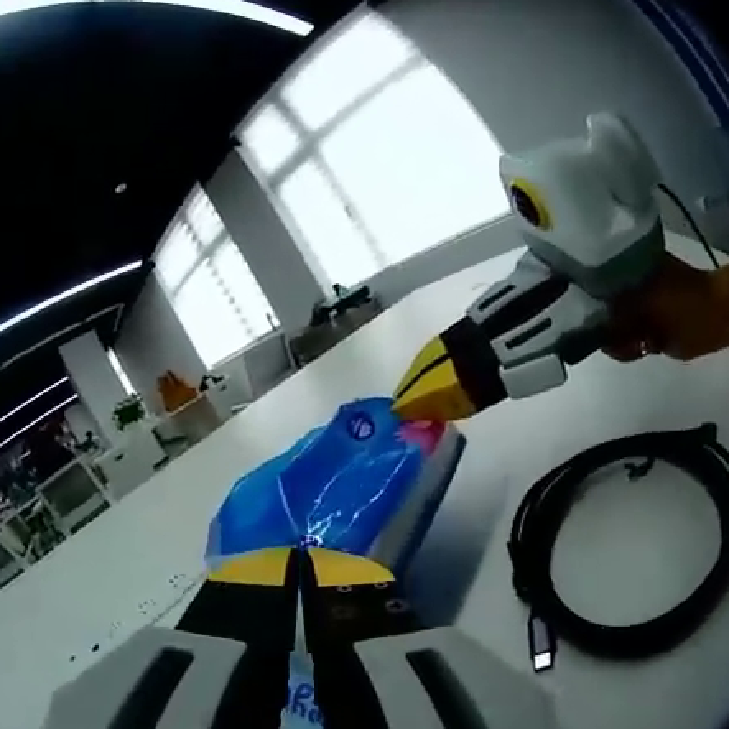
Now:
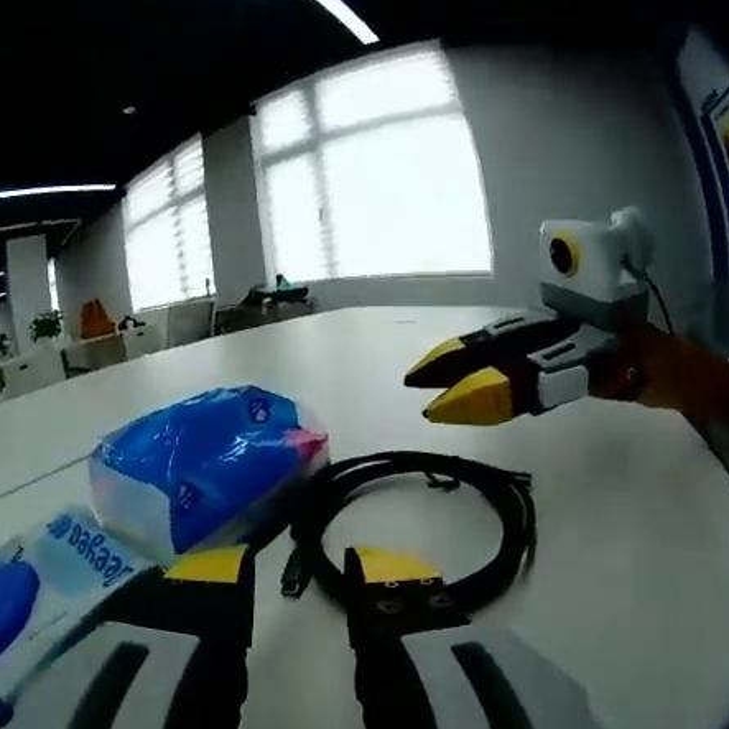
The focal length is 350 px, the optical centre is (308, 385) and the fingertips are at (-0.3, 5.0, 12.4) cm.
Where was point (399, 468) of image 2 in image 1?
[588, 468]
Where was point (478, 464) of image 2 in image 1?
[666, 433]
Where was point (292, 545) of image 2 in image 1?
[525, 607]
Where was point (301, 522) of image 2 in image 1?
[520, 576]
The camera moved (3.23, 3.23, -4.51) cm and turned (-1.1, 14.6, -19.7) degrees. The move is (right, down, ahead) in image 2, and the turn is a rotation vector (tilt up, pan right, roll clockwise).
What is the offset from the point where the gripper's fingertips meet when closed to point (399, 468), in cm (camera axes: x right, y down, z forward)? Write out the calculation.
Same point in image 1: (588, 468)
Lens distortion: too large to triangulate
Depth ≈ 22.7 cm
Right of the camera ≈ 6.1 cm
Down from the camera ≈ 5.6 cm
Offset = (right, down, depth) − fingertips = (6.1, 5.6, 22.7) − (-0.3, 5.0, 12.4) = (6.4, 0.6, 10.3) cm
Is that point where the fingertips would close? no
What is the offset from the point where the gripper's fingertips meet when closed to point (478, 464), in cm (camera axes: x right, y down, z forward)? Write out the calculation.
Same point in image 1: (666, 433)
Lens distortion: too large to triangulate
Depth ≈ 20.7 cm
Right of the camera ≈ 11.2 cm
Down from the camera ≈ 5.2 cm
Offset = (right, down, depth) − fingertips = (11.2, 5.2, 20.7) − (-0.3, 5.0, 12.4) = (11.5, 0.2, 8.3) cm
Is that point where the fingertips would close? no
